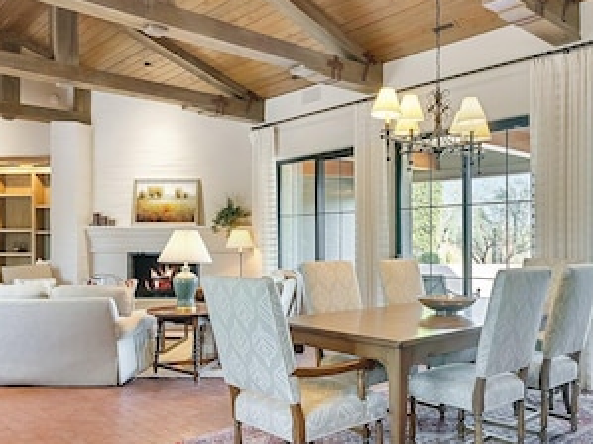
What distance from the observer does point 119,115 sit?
9268 mm

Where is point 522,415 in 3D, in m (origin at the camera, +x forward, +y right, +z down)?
(3.30, 1.28, 1.09)

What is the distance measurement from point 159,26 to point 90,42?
367cm

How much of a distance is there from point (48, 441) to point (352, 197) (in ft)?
15.2

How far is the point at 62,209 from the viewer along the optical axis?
30.1 ft

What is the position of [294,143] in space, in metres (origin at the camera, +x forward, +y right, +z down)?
(8.13, -0.01, -1.05)

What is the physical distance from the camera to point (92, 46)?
821 centimetres

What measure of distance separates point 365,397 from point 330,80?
13.5 ft

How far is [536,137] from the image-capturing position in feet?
16.6

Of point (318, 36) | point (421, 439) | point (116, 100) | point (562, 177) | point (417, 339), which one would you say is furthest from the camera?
point (116, 100)

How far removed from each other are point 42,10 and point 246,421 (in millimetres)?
6497

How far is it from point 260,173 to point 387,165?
7.89 ft

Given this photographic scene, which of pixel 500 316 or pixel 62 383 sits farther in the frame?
pixel 62 383

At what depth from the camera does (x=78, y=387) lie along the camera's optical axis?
5.10m

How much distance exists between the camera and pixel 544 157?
499 cm

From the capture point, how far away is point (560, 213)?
16.0 ft

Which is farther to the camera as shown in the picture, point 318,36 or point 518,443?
point 318,36

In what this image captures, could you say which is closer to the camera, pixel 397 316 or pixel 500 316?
pixel 500 316

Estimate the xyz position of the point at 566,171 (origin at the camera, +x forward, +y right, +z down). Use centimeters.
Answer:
(487, 224, -42)

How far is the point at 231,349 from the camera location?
2928 millimetres

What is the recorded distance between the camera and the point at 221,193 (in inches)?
355

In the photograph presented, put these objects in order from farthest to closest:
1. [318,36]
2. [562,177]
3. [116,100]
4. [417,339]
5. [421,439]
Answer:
[116,100] > [318,36] > [562,177] > [421,439] > [417,339]

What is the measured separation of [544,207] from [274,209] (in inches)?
163
